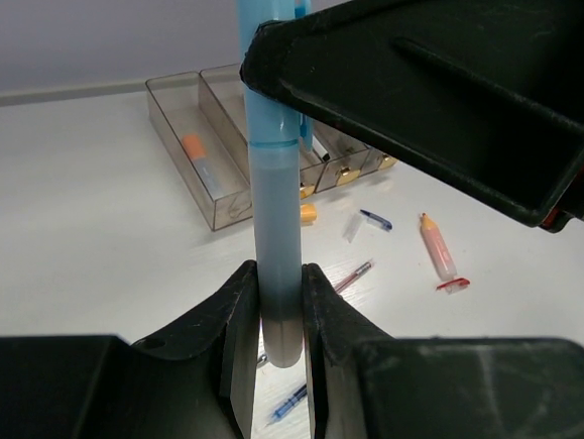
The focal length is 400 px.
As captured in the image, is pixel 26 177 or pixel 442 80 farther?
pixel 26 177

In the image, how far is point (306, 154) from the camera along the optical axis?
0.592m

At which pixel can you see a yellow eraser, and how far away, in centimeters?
(310, 212), 52.1 centimeters

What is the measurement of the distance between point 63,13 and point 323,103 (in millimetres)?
570

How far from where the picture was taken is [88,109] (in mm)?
562

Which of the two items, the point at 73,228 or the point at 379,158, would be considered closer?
the point at 73,228

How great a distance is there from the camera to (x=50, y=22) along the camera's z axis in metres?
0.515

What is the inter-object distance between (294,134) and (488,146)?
0.160ft

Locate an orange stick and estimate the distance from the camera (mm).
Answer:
(199, 153), 531 mm

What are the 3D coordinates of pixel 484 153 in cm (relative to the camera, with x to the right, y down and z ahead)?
(4.6, -1.6, 9.4)

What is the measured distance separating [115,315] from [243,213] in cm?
18.5

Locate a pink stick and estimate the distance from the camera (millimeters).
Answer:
(436, 250), 539 millimeters

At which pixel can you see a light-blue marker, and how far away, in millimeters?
(275, 203), 113 millimeters

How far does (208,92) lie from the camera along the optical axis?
0.564 m

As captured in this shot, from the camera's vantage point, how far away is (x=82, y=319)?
0.399 meters

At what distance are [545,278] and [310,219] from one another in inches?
13.96

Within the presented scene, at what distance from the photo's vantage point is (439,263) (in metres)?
0.531

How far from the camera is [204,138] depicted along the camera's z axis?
0.568 m

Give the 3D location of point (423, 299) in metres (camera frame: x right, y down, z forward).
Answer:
(0.167, 0.101, 0.497)

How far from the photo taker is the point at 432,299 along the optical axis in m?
0.500

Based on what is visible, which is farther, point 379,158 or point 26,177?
point 379,158
